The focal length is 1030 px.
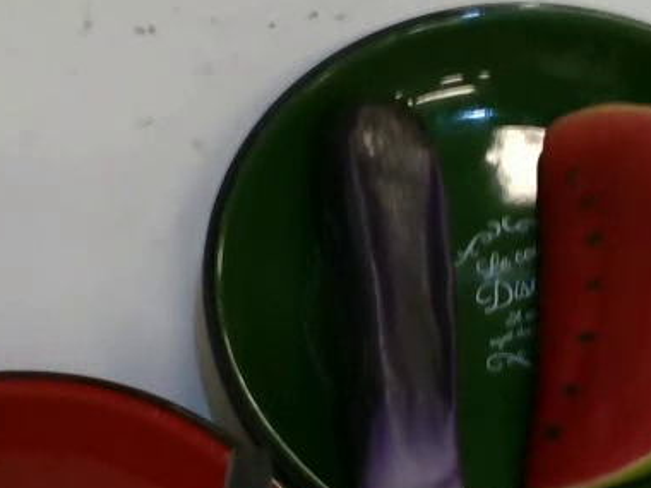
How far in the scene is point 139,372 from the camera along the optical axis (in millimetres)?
369

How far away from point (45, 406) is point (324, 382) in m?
0.092

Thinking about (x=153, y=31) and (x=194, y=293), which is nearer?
(x=194, y=293)

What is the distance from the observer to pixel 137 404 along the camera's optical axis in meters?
0.324

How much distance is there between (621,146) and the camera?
0.369 m

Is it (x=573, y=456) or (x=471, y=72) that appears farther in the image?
(x=471, y=72)

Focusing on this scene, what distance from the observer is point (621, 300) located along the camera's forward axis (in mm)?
341

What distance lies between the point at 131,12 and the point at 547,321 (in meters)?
0.228

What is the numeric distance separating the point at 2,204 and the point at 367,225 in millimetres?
157

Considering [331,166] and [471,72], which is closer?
[331,166]

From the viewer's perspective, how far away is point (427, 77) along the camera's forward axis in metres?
0.412

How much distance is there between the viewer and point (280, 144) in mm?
385

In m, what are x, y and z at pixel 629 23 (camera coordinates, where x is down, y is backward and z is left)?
(-0.084, -0.404, -0.116)

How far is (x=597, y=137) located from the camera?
0.379 metres

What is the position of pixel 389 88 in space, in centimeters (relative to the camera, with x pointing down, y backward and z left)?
(-6.1, -40.7, -2.5)

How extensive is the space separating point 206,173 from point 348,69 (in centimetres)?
6.9

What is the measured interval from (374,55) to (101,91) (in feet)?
0.384

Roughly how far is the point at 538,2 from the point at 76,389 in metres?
0.257

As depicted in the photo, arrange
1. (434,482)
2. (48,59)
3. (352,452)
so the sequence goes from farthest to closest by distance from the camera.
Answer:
1. (48,59)
2. (352,452)
3. (434,482)

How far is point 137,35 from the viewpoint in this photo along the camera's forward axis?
1.480 ft

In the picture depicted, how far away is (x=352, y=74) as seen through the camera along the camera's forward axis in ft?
1.313

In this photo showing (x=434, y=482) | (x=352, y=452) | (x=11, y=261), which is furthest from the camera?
(x=11, y=261)

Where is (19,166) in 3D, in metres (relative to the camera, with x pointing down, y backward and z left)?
(-0.031, -0.417, 0.123)
